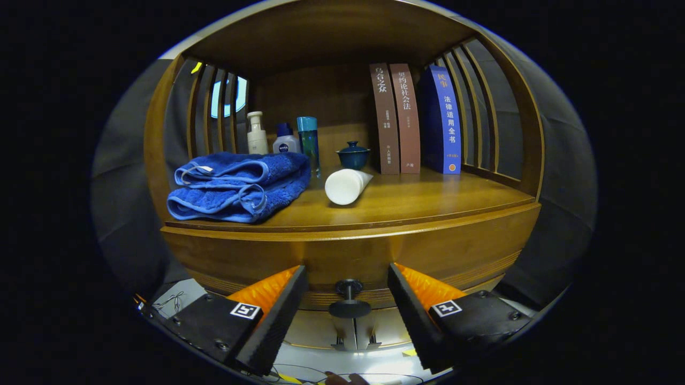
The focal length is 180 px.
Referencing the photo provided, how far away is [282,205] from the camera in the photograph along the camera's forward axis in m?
0.181

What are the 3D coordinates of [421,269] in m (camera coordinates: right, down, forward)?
(0.067, 0.071, 0.134)

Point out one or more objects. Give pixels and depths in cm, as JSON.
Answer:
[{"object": "blue bottle", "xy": [309, 141], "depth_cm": 32.2}, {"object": "dark round knob", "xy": [349, 305], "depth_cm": 10.3}, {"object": "folded blue towel", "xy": [238, 185], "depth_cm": 15.5}, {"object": "dark lidded cup", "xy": [353, 155], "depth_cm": 34.2}, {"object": "small white bottle", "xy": [285, 140], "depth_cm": 34.3}, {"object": "countertop", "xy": [428, 200], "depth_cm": 17.5}]

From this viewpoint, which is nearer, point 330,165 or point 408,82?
point 408,82

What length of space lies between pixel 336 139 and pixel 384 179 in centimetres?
24.2

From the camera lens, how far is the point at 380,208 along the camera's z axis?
166mm

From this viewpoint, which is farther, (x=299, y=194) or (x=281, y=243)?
(x=299, y=194)

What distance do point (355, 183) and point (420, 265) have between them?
0.355 feet

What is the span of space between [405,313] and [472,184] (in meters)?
0.236

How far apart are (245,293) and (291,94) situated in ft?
1.725

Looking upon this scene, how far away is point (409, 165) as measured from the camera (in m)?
0.310

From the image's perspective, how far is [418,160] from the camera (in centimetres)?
30.3

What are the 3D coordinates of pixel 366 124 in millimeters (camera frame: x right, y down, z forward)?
(53, -233, 431)

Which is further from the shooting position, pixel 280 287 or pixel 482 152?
pixel 482 152

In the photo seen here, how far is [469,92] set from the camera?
0.705ft

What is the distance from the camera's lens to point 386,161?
1.019ft

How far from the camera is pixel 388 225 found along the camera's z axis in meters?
0.138

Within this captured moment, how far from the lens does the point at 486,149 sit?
0.238 metres
